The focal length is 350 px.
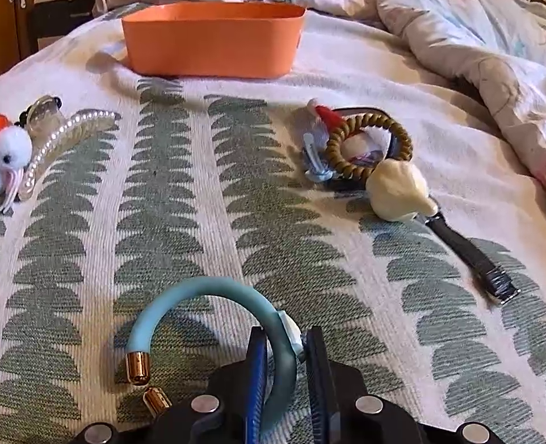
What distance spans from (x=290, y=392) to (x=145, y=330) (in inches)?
2.37

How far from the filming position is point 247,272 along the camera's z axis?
0.16 meters

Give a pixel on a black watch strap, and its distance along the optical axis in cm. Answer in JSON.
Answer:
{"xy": [473, 255], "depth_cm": 17.6}

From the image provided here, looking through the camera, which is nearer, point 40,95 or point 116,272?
point 116,272

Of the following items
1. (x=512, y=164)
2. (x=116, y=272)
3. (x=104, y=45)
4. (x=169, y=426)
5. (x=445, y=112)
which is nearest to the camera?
(x=169, y=426)

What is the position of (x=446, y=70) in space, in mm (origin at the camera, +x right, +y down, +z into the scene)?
(275, -250, 479)

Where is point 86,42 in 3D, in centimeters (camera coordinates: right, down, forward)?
(-26.6, -26.1, 40.5)

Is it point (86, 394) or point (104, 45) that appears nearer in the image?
point (86, 394)

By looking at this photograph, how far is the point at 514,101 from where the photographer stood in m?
0.33

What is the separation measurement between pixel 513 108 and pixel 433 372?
0.36 m

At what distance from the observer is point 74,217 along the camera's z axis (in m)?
0.18

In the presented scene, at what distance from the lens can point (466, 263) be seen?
173mm

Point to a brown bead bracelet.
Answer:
(368, 144)

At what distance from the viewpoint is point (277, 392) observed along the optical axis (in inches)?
4.17

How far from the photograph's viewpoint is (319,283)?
0.499 feet

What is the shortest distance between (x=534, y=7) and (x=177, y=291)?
1.81 m

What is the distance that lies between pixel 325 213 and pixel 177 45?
25.0 cm

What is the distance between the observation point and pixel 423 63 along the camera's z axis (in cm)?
54.6

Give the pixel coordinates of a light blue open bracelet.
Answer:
[201,296]

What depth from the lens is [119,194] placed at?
202 millimetres
